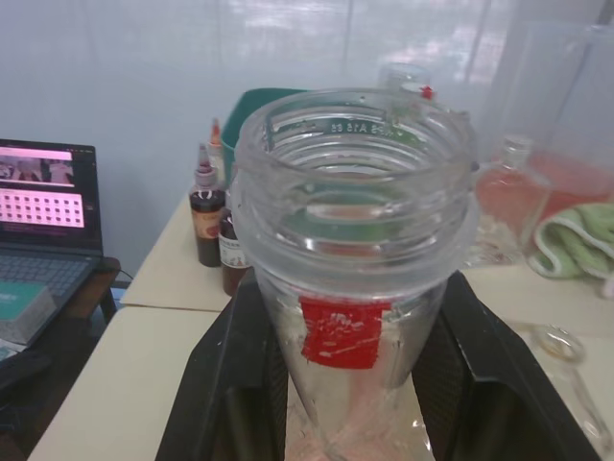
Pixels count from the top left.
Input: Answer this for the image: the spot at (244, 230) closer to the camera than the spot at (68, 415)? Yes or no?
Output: yes
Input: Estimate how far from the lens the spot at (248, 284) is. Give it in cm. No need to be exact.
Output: Its depth is about 7 centimeters.
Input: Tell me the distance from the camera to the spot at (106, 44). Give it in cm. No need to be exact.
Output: Around 74 centimeters.
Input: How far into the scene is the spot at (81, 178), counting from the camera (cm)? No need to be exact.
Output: Roughly 76 centimeters from the viewpoint.
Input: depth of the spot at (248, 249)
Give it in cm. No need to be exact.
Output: 6 centimeters or so.
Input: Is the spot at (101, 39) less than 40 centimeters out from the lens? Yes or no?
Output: no
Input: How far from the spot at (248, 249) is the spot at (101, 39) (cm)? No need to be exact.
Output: About 86 centimeters, straight-line.
